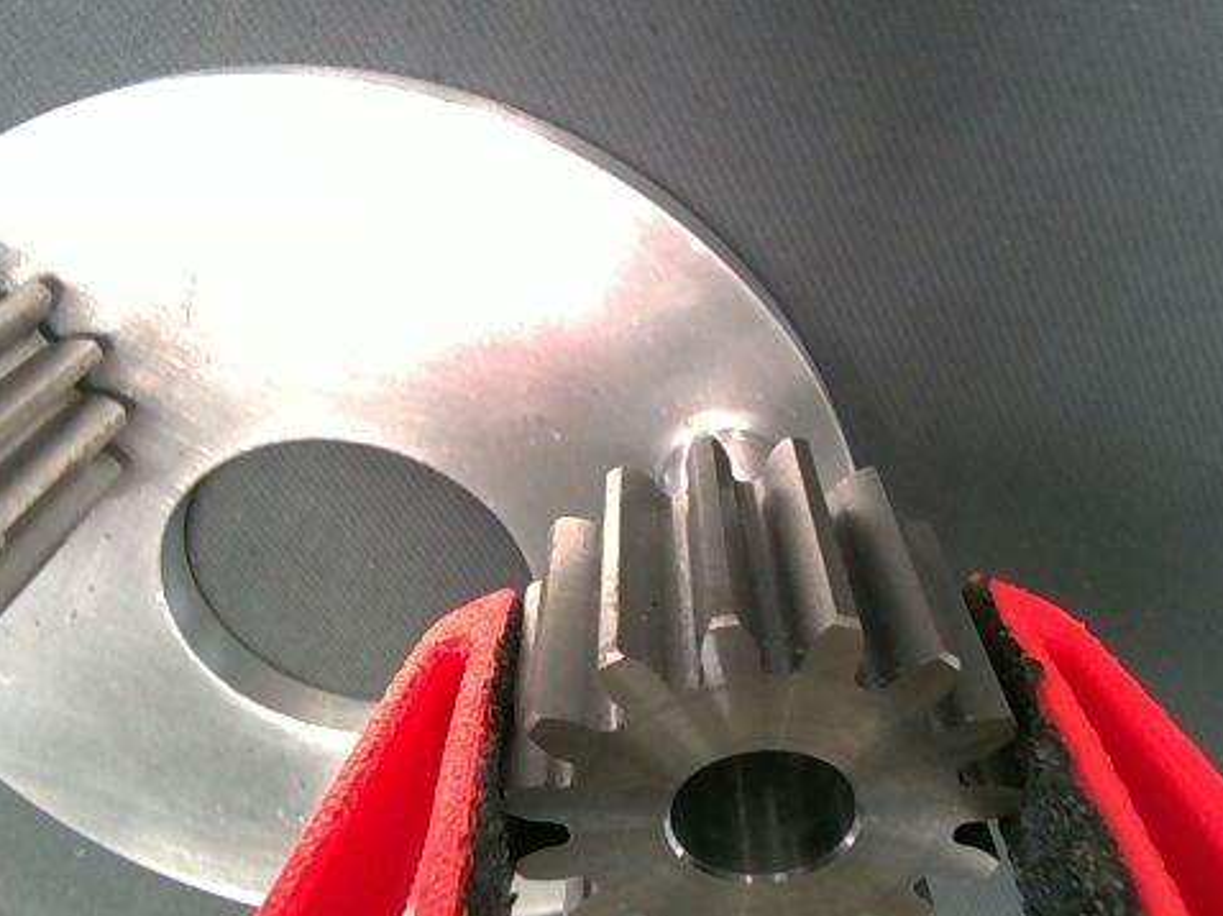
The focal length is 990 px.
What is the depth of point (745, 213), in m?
0.11
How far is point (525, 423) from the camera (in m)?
0.12
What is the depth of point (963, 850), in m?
0.08
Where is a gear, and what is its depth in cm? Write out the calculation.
Pixel: (766, 710)
Edge pixels: (520, 696), (1006, 710)
Size in pixels = sqrt((1006 - 520)**2 + (710 - 696)**2) = 486 px
True size ~ 3.7 cm
Depth = focal length * true size / size in pixels = 990 * 3.7 / 486 = 7.5 cm
